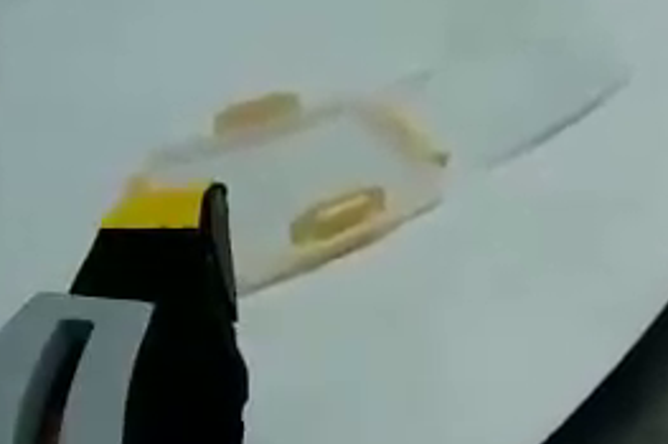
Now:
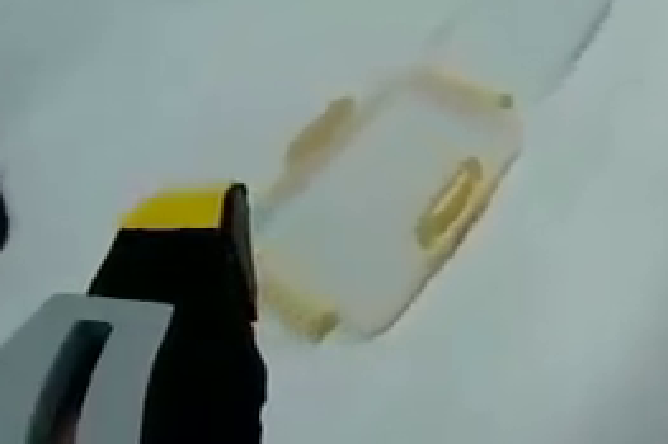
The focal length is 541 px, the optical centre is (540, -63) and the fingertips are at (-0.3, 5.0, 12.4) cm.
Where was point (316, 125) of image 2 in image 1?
[254, 104]
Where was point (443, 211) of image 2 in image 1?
[327, 220]
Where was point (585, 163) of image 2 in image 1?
[492, 238]
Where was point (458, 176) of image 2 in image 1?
[355, 196]
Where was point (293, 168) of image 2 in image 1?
[220, 133]
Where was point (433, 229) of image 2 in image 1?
[310, 231]
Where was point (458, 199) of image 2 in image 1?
[348, 216]
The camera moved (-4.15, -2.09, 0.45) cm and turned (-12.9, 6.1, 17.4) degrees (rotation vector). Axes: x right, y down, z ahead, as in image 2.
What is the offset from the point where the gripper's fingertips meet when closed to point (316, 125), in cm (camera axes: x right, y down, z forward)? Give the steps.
Match in image 1: (254, 104)
Lens distortion: large, but it has little effect on this depth
With the camera's turn undone = (254, 104) rotated by (12.9, -6.1, -17.4) degrees = (243, 70)
Parallax in x = 243 - 316 = -73 px
Pixels from centre = 243 - 540 = -297 px
Depth = (focal length · move right - pixels from centre · move ahead) / parallax = (541 · (-4.15) - (-297) · 0.45) / (-73) = (-2245.15 - (-133.65)) / (-73) = -2111.5 / (-73) = 28.9 cm
Right of the camera ≈ -13.5 cm
Down from the camera ≈ 11.3 cm
From the fingertips = (right, down, depth) - fingertips = (-13.5, 11.3, 28.9) - (-0.3, 5.0, 12.4) = (-13.2, 6.3, 16.5) cm
Between the fingers? no
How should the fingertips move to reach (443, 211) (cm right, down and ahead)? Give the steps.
Match in image 1: (327, 220)
Lens distortion: large, but it has little effect on this depth
With the camera's turn undone = (327, 220) rotated by (12.9, -6.1, -17.4) degrees = (356, 142)
Parallax in x = 356 - 443 = -87 px
Pixels from centre = 356 - 540 = -184 px
Depth = (focal length · move right - pixels from centre · move ahead) / parallax = (541 · (-4.15) - (-184) · 0.45) / (-87) = (-2245.15 - (-82.8)) / (-87) = -2162.35 / (-87) = 24.9 cm
Right of the camera ≈ -5.0 cm
Down from the camera ≈ 14.1 cm
From the fingertips = (right, down, depth) - fingertips = (-5.0, 14.1, 24.9) - (-0.3, 5.0, 12.4) = (-4.7, 9.1, 12.5) cm
Between the fingers? no
